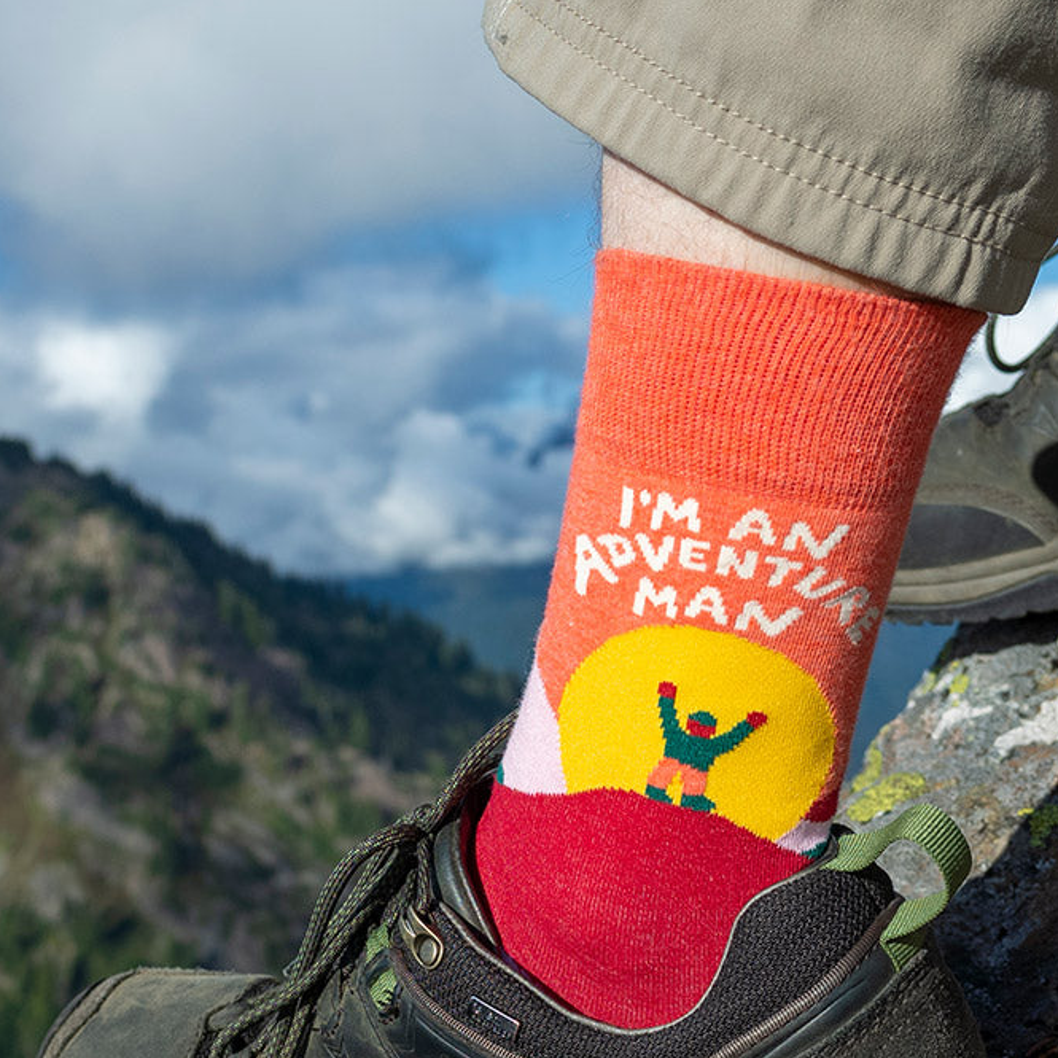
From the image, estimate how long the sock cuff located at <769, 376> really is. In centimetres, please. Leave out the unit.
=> 9.9
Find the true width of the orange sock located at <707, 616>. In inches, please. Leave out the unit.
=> 3.7
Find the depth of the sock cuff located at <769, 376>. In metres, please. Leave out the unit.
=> 0.497
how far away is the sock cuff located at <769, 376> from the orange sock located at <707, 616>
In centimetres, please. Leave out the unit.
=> 7.0
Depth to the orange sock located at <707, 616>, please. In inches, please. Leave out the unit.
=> 20.4
